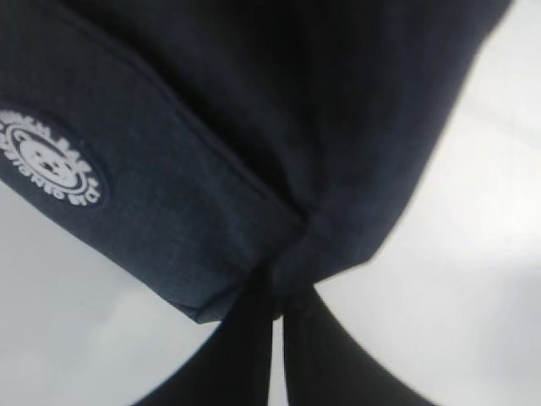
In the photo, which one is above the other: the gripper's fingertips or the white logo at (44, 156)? the white logo at (44, 156)
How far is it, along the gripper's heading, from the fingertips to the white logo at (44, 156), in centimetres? 1.1
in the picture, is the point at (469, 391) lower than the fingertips yes
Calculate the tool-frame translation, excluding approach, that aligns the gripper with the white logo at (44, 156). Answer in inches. left: 2.6, up: 1.7
